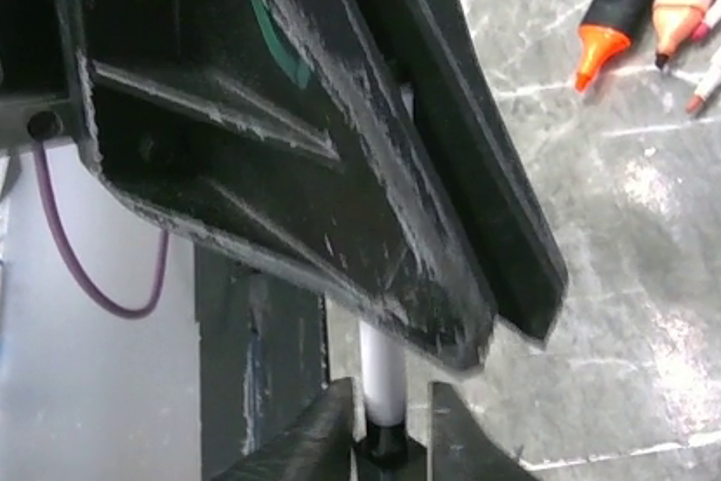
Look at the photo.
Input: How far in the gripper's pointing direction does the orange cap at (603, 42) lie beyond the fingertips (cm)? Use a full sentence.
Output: Measured along the approach axis, the fingertips are short of the orange cap at (603, 42) by 20.8 cm.
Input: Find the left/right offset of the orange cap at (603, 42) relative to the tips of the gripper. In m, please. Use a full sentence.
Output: The lateral move that lines the hand up with the orange cap at (603, 42) is 0.089 m right.
